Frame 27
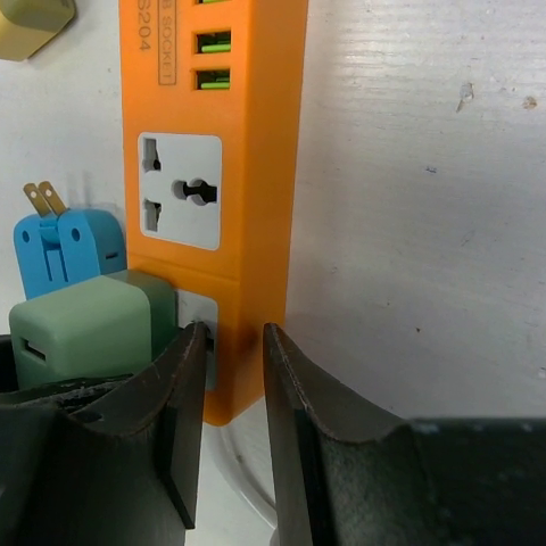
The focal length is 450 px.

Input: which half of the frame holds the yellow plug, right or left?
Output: left
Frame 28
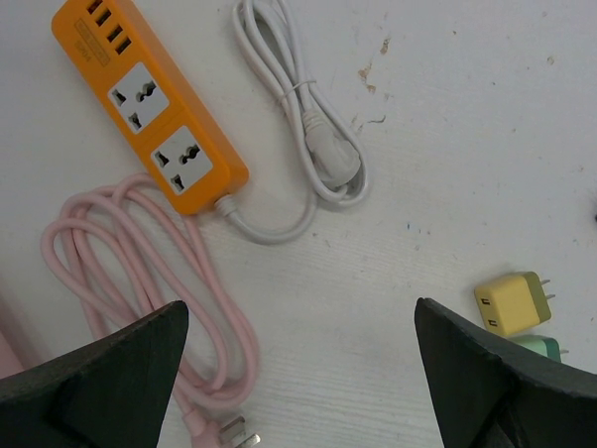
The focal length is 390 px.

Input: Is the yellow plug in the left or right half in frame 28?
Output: right
